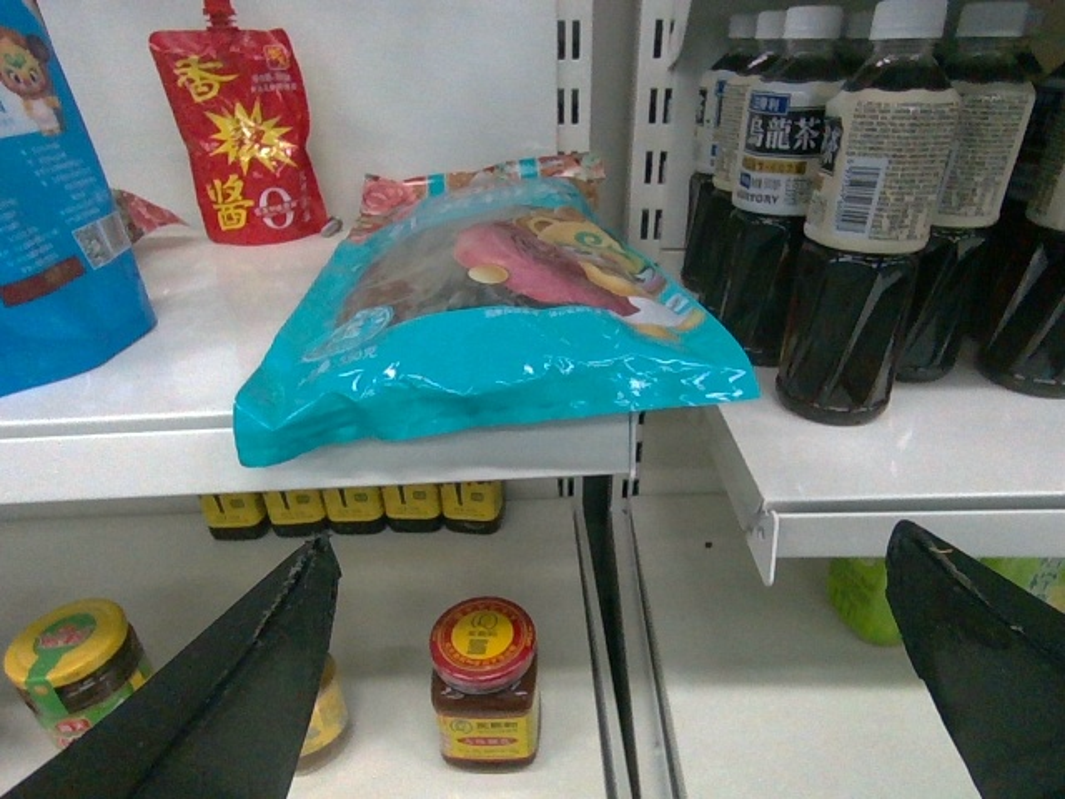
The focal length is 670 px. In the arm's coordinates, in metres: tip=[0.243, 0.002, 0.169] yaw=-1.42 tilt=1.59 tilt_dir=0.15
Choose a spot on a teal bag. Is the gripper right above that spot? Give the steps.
Teal bag: pixel (501, 332)
Where the gripper would land: below the picture
Error right in the picture: about -0.027 m
Error up in the picture: about 0.176 m
Picture right, in the arm's axes = (cos(yaw), sin(yaw)) = (cos(-1.42), sin(-1.42)) = (0.150, -0.989)
Picture up, in the arm's axes = (-sin(yaw), cos(yaw)) = (0.989, 0.150)
Move = error right * picture right + error up * picture up = -0.027 * (0.150, -0.989) + 0.176 * (0.989, 0.150) = (0.170, 0.053) m
Goal = tip + move = (0.243, 0.002) + (0.170, 0.053) = (0.413, 0.055) m
Length of the move = sqrt(0.170^2 + 0.053^2) = 0.178 m
Lined up (within 0.02 m)? 0.178 >= 0.02, so no
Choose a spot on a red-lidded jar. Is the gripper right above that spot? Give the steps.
Red-lidded jar: pixel (485, 683)
Where the gripper would land: below the picture
Error right in the picture: about -0.052 m
Error up in the picture: about 0.205 m
Picture right, in the arm's axes = (cos(yaw), sin(yaw)) = (cos(-1.42), sin(-1.42)) = (0.150, -0.989)
Picture up, in the arm's axes = (-sin(yaw), cos(yaw)) = (0.989, 0.150)
Move = error right * picture right + error up * picture up = -0.052 * (0.150, -0.989) + 0.205 * (0.989, 0.150) = (0.195, 0.082) m
Goal = tip + move = (0.243, 0.002) + (0.195, 0.082) = (0.438, 0.084) m
Length of the move = sqrt(0.195^2 + 0.082^2) = 0.212 m
Lined up (within 0.02 m)? 0.212 >= 0.02, so no
